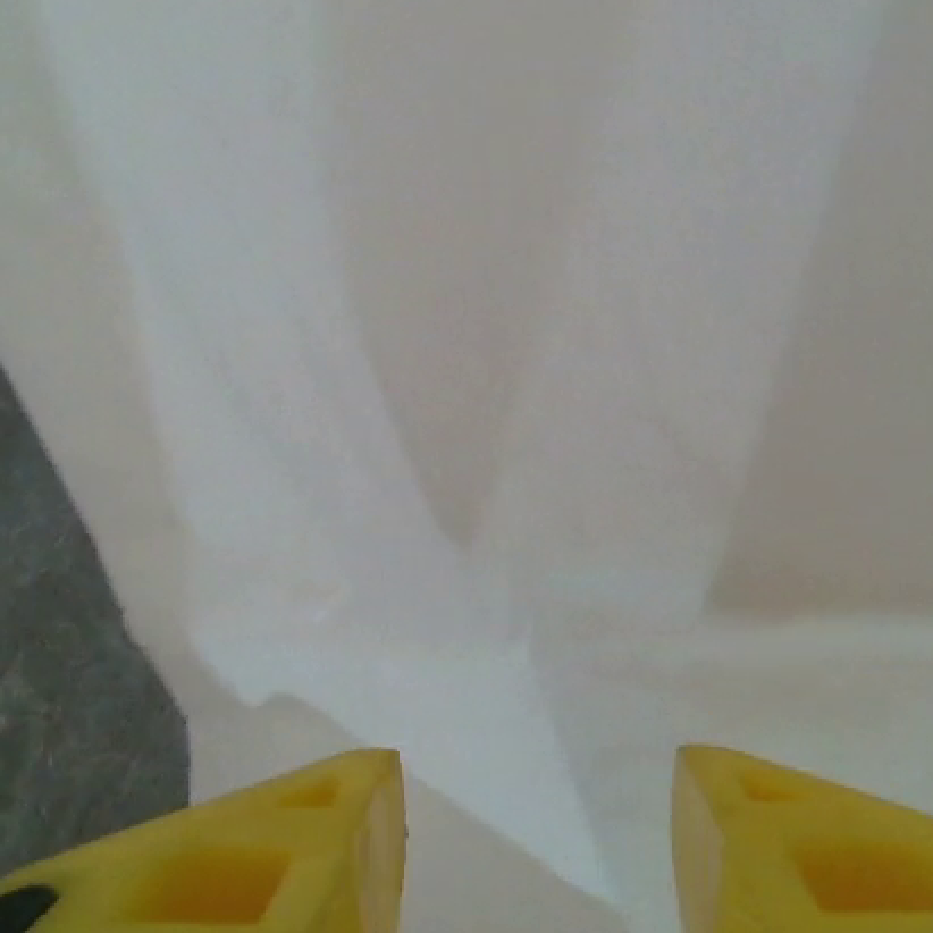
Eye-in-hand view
1. Starting from the current fingertip position, how should the arm move in the gripper frame to reach the napkins located at 595,257?
right: 13 millimeters, then up: 25 millimeters, then forward: 129 millimeters
